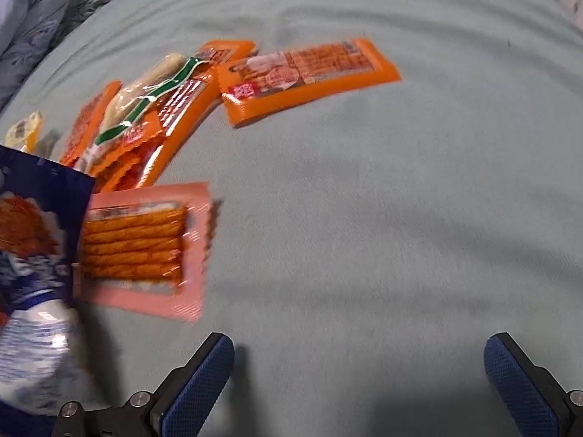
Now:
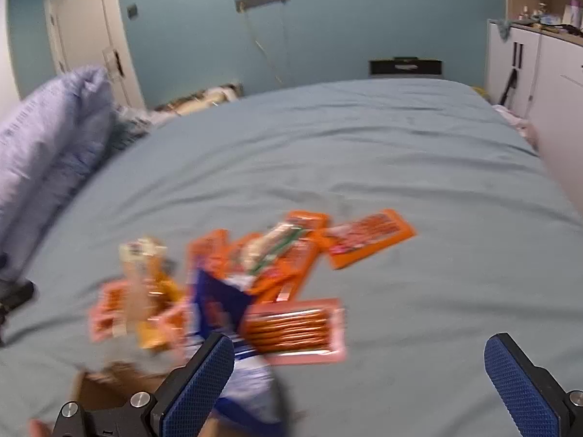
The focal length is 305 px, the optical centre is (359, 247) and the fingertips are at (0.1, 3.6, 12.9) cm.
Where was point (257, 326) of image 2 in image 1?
[93, 231]
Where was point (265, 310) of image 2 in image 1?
[108, 202]
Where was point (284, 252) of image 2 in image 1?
[161, 100]
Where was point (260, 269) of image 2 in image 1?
[117, 131]
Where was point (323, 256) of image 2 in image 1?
[219, 104]
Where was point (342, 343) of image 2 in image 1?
[198, 281]
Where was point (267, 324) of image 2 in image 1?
[105, 229]
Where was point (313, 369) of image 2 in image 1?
[146, 328]
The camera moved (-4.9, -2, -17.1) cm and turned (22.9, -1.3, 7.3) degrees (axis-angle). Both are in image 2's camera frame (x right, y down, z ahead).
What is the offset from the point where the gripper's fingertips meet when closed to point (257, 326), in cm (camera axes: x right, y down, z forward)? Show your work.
Same point in image 1: (93, 231)
Lens distortion: too large to triangulate
Depth by eye ≈ 28.6 cm
Right of the camera ≈ -10.3 cm
Down from the camera ≈ 7.9 cm
From the fingertips = (right, down, depth) - fingertips = (-10.3, 7.9, 28.6) - (0.1, 3.6, 12.9) = (-10.4, 4.3, 15.7) cm
Between the fingers? no
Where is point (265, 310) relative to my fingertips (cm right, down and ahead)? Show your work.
Same point in image 1: (108, 202)
Lens distortion: too large to triangulate
Depth by eye ≈ 30.1 cm
Right of the camera ≈ -9.7 cm
Down from the camera ≈ 6.5 cm
From the fingertips = (right, down, depth) - fingertips = (-9.7, 6.5, 30.1) - (0.1, 3.6, 12.9) = (-9.8, 2.9, 17.2) cm
Between the fingers? no
